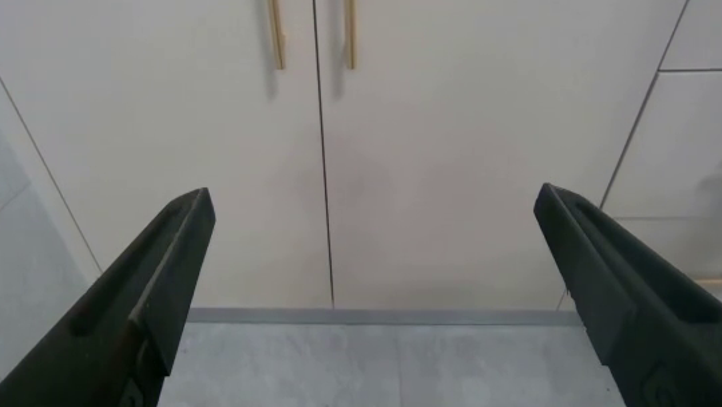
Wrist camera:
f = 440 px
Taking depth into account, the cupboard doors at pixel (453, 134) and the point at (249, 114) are 26.8 cm apart.
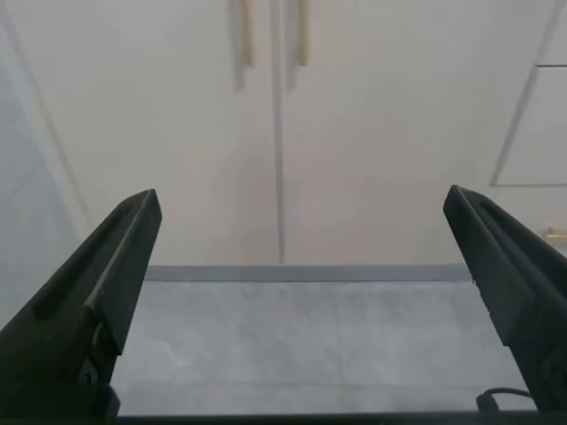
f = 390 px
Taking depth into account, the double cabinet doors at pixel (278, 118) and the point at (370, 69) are 16.8 cm apart.
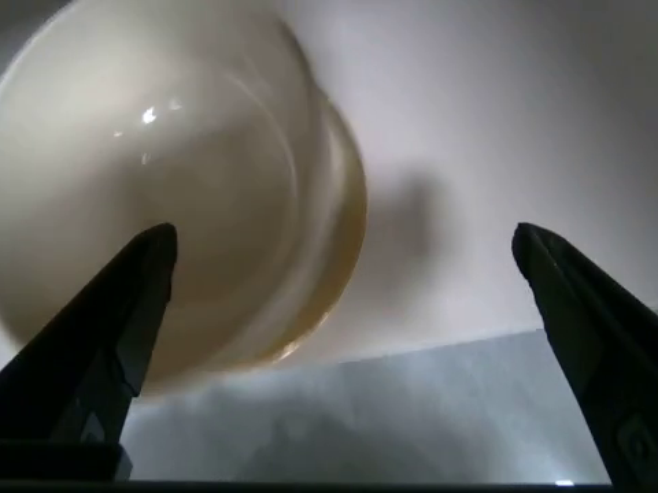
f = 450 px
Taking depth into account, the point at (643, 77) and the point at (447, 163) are 8.5 cm apart.
